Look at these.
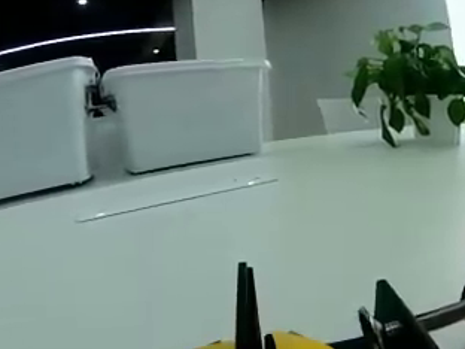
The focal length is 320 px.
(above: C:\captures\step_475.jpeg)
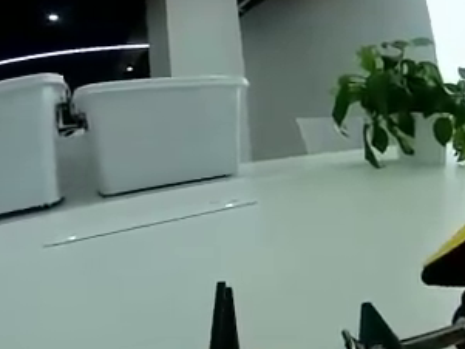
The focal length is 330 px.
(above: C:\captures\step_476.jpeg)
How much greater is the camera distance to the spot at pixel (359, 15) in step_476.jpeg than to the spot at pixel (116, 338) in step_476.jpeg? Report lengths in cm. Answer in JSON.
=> {"estimate_cm": 254.7}
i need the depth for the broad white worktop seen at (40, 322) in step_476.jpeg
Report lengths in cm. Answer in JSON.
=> {"estimate_cm": 17.3}
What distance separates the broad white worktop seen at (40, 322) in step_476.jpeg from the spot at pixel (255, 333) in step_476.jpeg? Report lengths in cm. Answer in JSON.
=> {"estimate_cm": 14.2}
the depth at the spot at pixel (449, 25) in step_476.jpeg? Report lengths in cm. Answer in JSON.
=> {"estimate_cm": 193.7}
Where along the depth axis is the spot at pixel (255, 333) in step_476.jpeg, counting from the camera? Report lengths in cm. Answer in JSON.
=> {"estimate_cm": 15.6}
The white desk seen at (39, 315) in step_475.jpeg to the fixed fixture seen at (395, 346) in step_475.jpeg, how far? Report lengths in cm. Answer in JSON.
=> {"estimate_cm": 20.2}
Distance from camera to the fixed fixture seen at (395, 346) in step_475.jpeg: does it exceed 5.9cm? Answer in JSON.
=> {"estimate": true}
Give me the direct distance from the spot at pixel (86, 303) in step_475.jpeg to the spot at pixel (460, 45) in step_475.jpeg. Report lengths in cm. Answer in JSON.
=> {"estimate_cm": 277.7}
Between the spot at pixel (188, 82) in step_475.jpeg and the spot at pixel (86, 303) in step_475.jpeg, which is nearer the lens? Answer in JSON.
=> {"estimate": "spot at pixel (86, 303) in step_475.jpeg"}
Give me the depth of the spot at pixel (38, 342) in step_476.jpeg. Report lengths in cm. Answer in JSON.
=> {"estimate_cm": 15.0}
